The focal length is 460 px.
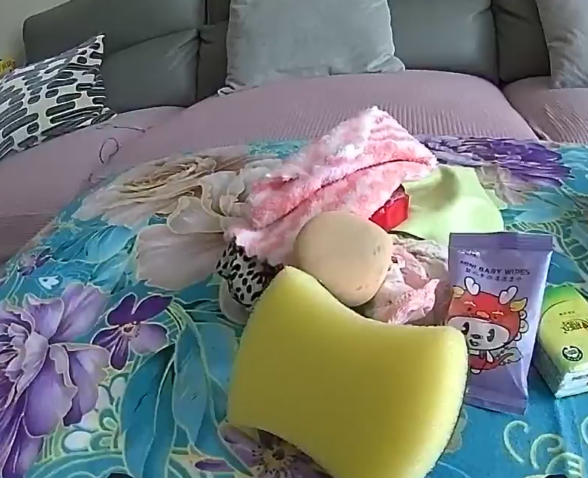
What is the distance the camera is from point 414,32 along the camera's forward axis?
1012 millimetres

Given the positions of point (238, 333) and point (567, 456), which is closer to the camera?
point (567, 456)

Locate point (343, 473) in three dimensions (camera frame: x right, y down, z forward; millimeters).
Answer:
(18, 88, 155)

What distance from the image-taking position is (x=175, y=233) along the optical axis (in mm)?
409

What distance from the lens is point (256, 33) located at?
1.013 meters

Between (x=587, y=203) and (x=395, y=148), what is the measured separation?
217 mm

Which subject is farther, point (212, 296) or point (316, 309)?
point (212, 296)

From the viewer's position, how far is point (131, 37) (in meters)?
1.298

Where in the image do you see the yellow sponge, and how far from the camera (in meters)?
(348, 390), 0.164 meters

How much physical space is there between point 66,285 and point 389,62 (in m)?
0.820

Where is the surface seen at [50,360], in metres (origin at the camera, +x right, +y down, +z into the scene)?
(-0.177, 0.077, 0.287)

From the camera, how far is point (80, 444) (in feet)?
0.714

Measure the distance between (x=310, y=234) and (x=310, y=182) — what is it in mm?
51

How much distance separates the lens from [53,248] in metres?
0.444

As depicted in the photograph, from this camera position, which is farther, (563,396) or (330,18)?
(330,18)

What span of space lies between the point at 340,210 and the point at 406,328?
10.7 cm

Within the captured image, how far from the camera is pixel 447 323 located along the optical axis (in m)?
0.221

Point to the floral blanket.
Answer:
[114, 357]

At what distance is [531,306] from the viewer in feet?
0.686
